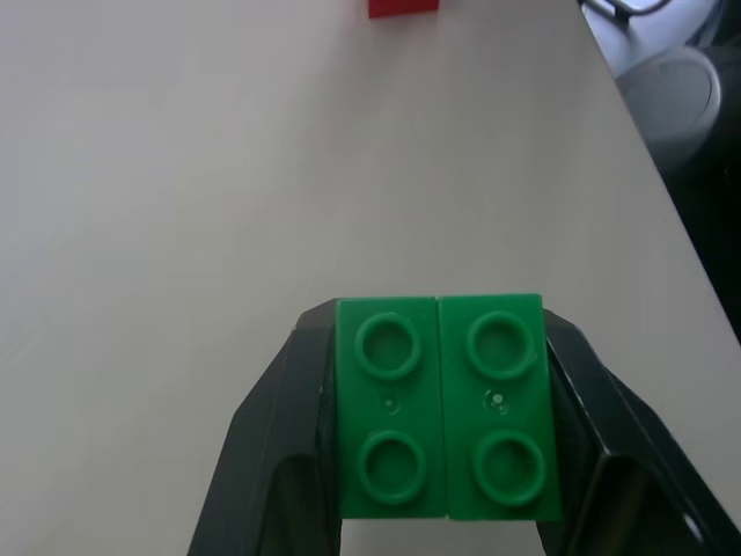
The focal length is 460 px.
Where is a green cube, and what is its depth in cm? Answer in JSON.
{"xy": [387, 367], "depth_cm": 7.1}
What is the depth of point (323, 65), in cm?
17.4
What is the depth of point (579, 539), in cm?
6.4
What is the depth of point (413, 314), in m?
0.074
